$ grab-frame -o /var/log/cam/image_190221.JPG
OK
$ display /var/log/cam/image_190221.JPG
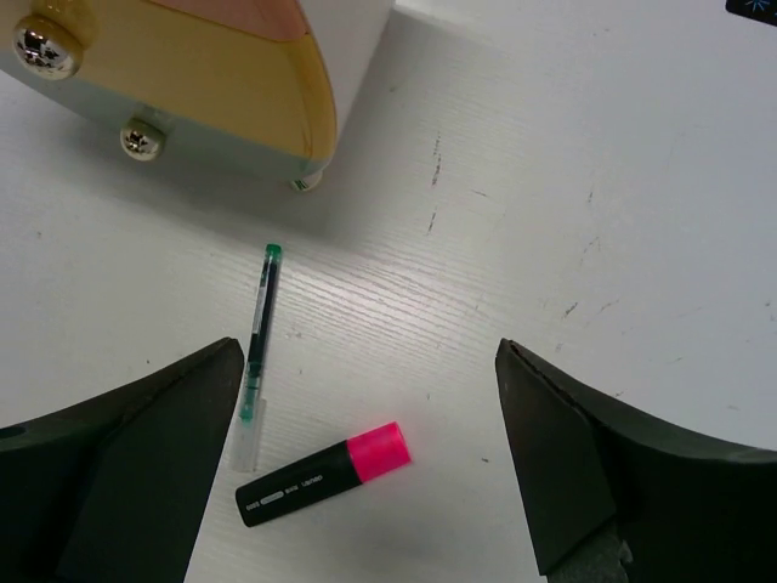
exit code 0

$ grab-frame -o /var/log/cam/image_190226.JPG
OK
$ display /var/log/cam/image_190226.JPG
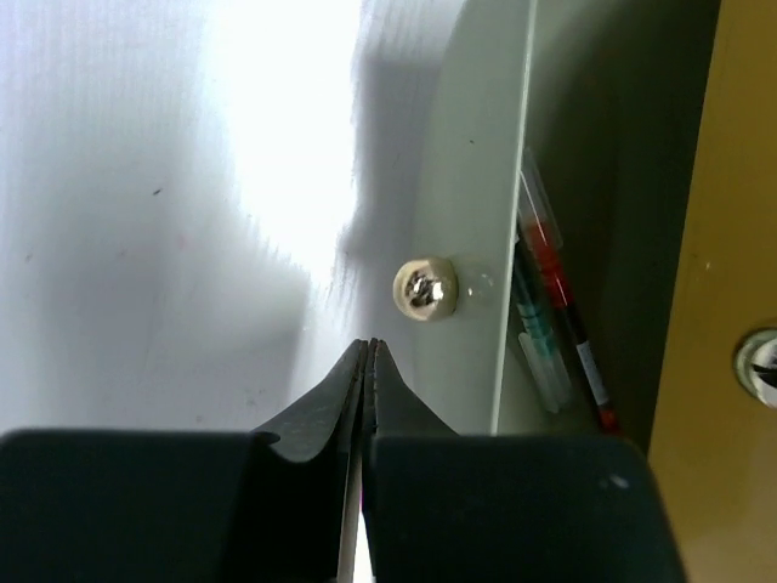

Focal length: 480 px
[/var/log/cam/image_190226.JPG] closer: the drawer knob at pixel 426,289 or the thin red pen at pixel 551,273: The drawer knob
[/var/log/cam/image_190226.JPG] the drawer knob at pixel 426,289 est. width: 2 centimetres
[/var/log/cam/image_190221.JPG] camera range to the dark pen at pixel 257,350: 30 centimetres
